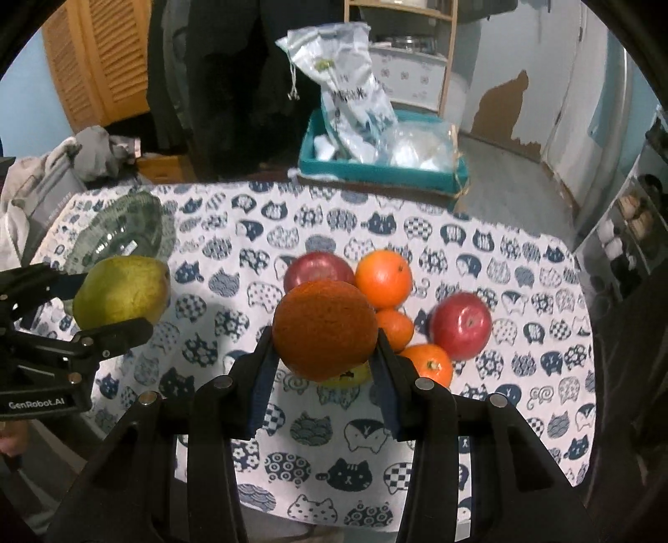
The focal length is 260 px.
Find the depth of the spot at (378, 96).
51.3 cm
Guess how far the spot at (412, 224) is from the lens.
33.7 cm
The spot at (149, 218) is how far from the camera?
37.9 cm
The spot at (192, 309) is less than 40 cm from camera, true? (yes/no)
yes
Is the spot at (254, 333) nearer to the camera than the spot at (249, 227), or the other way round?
the spot at (254, 333)
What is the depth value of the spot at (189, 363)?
23.5 cm
